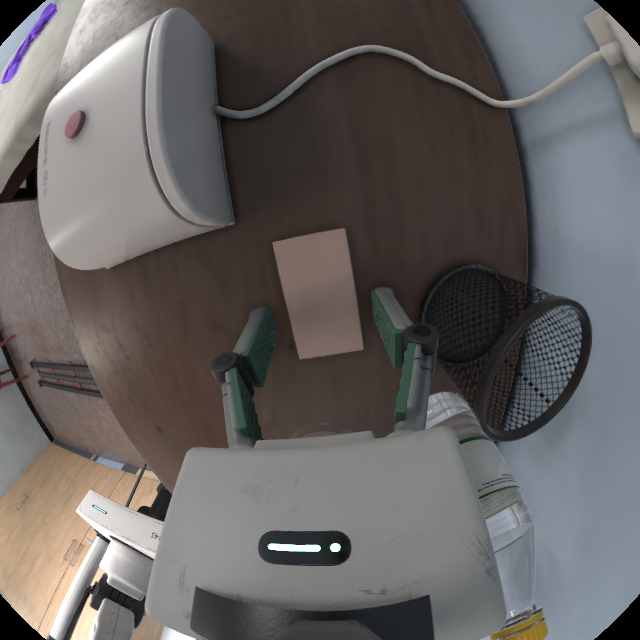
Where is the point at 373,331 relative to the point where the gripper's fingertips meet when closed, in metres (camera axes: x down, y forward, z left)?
(0.008, 0.028, -0.038)

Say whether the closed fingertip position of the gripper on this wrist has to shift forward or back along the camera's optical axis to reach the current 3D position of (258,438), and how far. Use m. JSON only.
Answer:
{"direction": "back", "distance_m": 0.067}

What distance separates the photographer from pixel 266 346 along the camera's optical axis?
0.482 feet

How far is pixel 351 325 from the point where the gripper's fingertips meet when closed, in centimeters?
3.2

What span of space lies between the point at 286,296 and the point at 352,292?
0.046 m

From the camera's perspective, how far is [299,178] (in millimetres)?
151

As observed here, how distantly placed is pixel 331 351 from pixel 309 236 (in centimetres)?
8.5

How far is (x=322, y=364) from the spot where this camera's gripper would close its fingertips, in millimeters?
52

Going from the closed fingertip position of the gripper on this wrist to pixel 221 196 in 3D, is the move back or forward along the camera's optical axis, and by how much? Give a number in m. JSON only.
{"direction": "back", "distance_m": 0.019}

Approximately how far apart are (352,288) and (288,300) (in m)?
0.046

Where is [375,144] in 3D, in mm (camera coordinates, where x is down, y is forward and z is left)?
(-118, 140, -37)

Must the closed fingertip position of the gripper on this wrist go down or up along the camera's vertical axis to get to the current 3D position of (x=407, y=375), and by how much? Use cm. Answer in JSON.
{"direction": "down", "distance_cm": 2.0}

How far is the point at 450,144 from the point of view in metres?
0.135

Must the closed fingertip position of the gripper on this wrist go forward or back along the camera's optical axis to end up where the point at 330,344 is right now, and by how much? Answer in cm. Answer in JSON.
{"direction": "forward", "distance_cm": 3.0}

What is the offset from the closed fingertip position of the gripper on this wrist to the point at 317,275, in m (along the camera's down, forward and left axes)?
(-0.031, 0.013, 0.003)

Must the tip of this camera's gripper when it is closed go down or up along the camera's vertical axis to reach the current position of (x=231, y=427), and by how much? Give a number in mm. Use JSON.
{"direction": "down", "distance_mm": 42}

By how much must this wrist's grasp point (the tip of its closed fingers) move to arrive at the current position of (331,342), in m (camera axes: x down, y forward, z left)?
(0.016, 0.029, -0.007)

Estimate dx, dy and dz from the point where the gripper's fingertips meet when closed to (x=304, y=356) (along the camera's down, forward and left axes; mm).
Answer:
(27, 34, 14)

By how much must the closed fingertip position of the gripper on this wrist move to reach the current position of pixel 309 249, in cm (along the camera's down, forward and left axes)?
(-4.8, 0.7, 0.9)

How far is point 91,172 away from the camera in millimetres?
78
